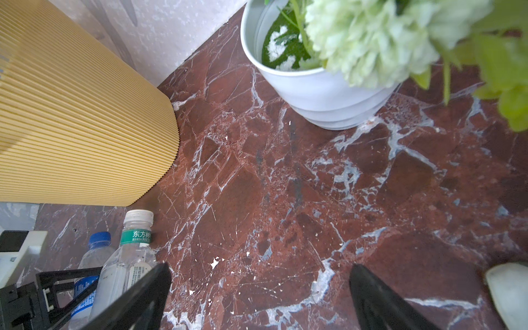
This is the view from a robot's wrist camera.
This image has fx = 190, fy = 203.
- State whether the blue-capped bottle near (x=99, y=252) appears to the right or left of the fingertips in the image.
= left
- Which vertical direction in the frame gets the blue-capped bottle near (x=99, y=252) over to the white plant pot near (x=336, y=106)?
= up
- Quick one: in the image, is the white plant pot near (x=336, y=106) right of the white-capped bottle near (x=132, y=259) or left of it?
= right
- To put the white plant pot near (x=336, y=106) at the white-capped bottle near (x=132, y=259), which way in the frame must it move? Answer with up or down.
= down
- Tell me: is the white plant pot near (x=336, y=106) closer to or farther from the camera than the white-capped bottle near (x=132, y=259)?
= closer
